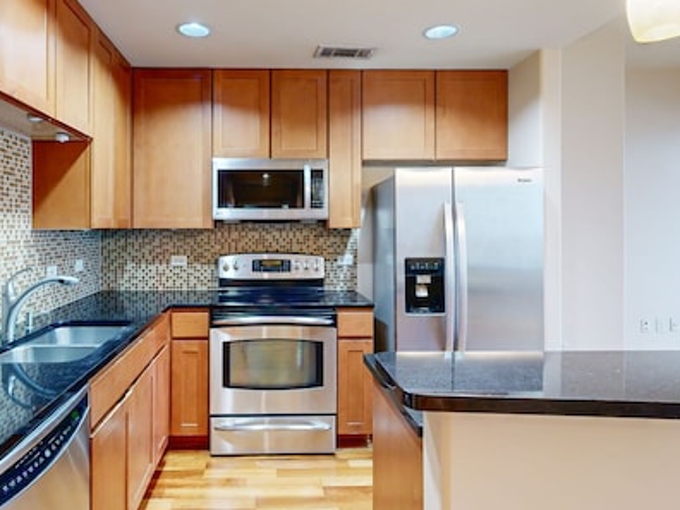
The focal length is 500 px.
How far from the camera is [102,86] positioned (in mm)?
2480

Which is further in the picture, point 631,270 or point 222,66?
point 631,270

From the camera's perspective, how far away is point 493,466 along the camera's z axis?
1.22 meters

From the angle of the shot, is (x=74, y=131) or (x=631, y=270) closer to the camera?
(x=74, y=131)

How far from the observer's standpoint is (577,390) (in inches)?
45.9

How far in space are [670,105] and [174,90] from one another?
374 centimetres

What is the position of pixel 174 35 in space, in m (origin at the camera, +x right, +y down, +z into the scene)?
(-0.90, -1.19, 2.56)

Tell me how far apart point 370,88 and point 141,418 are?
7.89 feet

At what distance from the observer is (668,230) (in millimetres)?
4200

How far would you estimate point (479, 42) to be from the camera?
9.48ft

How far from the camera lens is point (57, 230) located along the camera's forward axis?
8.70ft

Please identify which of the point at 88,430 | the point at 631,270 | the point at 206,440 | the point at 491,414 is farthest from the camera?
the point at 631,270

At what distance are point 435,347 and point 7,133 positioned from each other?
2.50 metres

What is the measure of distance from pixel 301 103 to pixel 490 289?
163 centimetres

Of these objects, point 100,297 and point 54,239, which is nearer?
point 54,239

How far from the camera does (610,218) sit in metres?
3.15

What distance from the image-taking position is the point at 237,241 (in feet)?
11.6

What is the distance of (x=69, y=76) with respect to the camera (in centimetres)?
201

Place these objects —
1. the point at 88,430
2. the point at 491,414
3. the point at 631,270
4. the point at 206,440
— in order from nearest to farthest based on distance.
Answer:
1. the point at 491,414
2. the point at 88,430
3. the point at 206,440
4. the point at 631,270

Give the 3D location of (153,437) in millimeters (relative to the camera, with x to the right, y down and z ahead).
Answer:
(-983, 948, 2592)

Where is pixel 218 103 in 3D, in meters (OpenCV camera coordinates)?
(-0.80, -0.99, 3.17)

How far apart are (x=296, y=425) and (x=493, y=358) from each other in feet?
6.26

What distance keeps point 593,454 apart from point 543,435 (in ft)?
0.37
